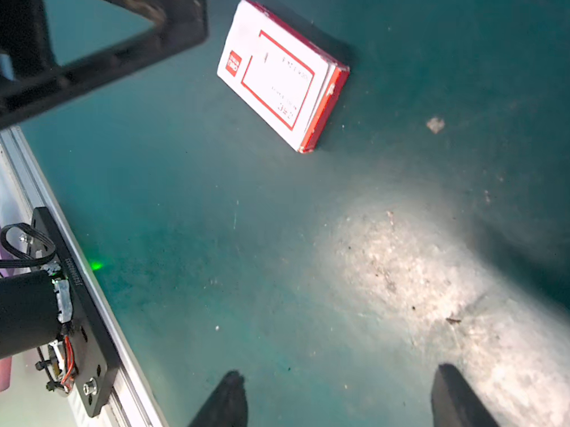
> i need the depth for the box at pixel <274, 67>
17.4 centimetres.
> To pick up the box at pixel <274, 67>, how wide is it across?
4.0 centimetres.
